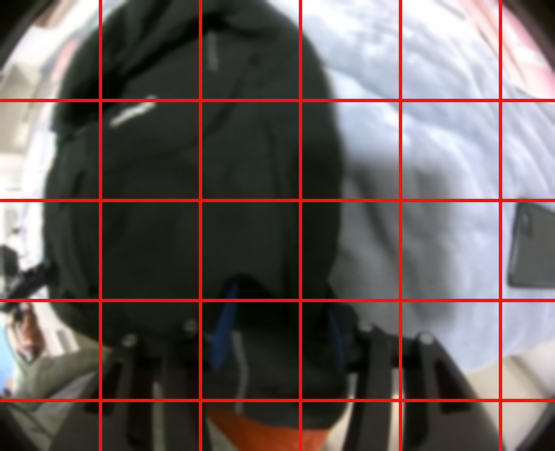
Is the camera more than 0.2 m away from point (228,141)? no
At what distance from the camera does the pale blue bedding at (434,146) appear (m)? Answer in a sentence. I'd say 0.119 m.
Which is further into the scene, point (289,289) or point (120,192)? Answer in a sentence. Point (120,192) sits farther back.
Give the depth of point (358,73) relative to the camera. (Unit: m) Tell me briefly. 0.128 m.
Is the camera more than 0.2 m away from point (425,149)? no
